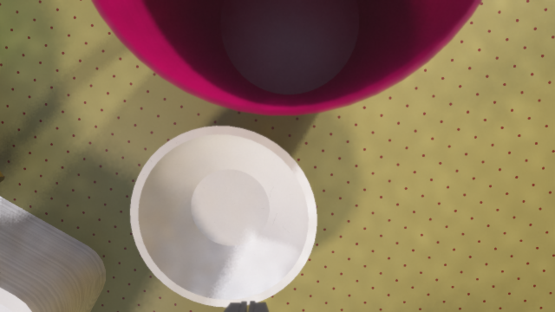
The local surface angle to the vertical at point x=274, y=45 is 90 degrees.
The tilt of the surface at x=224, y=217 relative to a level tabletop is 0 degrees.
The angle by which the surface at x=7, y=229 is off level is 90 degrees.
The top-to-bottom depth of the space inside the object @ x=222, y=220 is 0.9 inches.
